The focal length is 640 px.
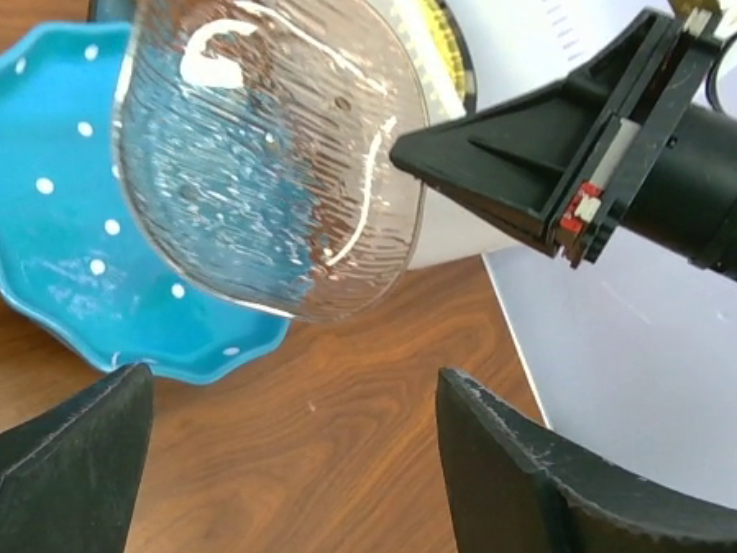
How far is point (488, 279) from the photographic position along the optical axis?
2.128ft

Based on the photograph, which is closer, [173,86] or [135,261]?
[173,86]

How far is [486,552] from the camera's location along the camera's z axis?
0.354 feet

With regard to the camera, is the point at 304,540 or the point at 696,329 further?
the point at 696,329

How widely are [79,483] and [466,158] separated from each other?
0.219m

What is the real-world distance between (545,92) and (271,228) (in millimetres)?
128

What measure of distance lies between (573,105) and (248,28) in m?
0.138

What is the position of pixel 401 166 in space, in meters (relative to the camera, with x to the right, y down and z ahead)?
(0.014, -0.050, 0.291)

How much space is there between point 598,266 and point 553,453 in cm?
58.3

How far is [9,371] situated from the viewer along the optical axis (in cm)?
30.5

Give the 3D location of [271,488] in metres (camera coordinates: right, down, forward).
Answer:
(-0.061, 0.133, 0.398)

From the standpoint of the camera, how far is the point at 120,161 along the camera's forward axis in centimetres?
20.2

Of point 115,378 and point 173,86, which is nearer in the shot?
point 115,378

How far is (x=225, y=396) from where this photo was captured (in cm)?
39.1

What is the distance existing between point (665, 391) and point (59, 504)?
639mm

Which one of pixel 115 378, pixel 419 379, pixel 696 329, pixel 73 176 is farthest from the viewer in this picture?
pixel 696 329

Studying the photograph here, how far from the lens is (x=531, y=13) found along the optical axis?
594mm

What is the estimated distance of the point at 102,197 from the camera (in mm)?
310

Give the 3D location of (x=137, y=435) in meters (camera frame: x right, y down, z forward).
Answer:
(-0.050, 0.034, 0.134)

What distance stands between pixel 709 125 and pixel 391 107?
0.128 meters

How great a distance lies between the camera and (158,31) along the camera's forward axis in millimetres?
213

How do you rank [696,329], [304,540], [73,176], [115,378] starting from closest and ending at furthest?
1. [115,378]
2. [73,176]
3. [304,540]
4. [696,329]

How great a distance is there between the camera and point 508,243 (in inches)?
18.04
